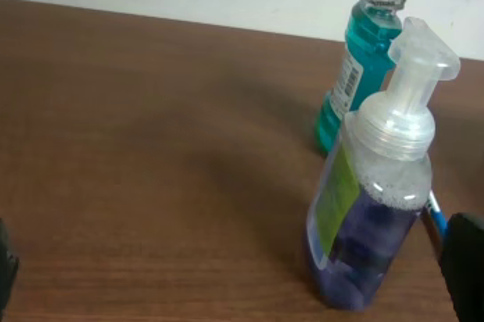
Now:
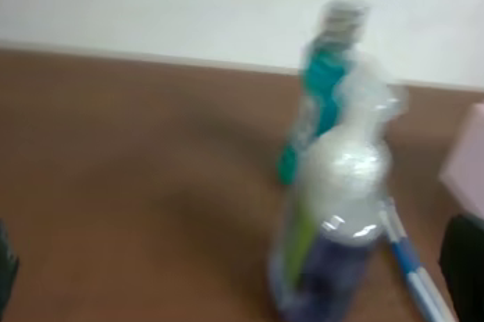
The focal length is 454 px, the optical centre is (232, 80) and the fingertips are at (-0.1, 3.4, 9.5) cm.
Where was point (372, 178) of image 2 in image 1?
[421, 143]
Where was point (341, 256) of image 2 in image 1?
[380, 223]
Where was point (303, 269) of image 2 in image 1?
[340, 235]
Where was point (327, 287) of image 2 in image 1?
[366, 253]
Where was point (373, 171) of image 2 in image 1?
[421, 136]
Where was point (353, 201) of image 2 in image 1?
[402, 165]
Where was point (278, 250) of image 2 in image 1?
[313, 214]
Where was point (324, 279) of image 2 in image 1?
[361, 245]
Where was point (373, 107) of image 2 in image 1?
[428, 67]
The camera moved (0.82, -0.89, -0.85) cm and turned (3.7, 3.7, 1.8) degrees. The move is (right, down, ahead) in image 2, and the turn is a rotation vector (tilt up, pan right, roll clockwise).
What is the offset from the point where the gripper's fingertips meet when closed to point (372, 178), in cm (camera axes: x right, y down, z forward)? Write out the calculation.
In image 1: (421, 143)
Lens distortion: small
Without the rotation = (421, 143) rotated by (-3.7, -3.7, -1.8) degrees = (392, 166)
Disparity in x = 392 - 372 = 20 px
Pixels from centre = 392 - 232 = 160 px
Depth = (focal length × move right - pixels from centre × move ahead) / disparity = (454 × 0.82 - 160 × (-0.85)) / 20 = (372.28 - (-136)) / 20 = 508.28 / 20 = 25.4 cm
Right of the camera = (x - centre x) × depth / focal length = (372 - 232) × 25.4 / 454 = 7.8 cm
Down from the camera = (y - centre y) × depth / focal length = (178 - 80) × 25.4 / 454 = 5.5 cm
Offset = (right, down, depth) - fingertips = (7.8, 5.5, 25.4) - (-0.1, 3.4, 9.5) = (7.9, 2.1, 15.9) cm
Would closing now pinch that exact spot? no
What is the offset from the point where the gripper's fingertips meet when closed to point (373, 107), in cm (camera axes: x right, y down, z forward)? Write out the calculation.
In image 1: (428, 67)
Lens distortion: small
Without the rotation = (428, 67) rotated by (-3.7, -3.7, -1.8) degrees = (394, 91)
Disparity in x = 394 - 373 = 21 px
Pixels from centre = 394 - 232 = 162 px
Depth = (focal length × move right - pixels from centre × move ahead) / disparity = (454 × 0.82 - 162 × (-0.85)) / 21 = (372.28 - (-137.7)) / 21 = 509.98 / 21 = 24.3 cm
Right of the camera = (x - centre x) × depth / focal length = (373 - 232) × 24.3 / 454 = 7.5 cm
Down from the camera = (y - centre y) × depth / focal length = (107 - 80) × 24.3 / 454 = 1.4 cm
Offset = (right, down, depth) - fingertips = (7.5, 1.4, 24.3) - (-0.1, 3.4, 9.5) = (7.6, -2.0, 14.8) cm
Would closing now pinch that exact spot? no
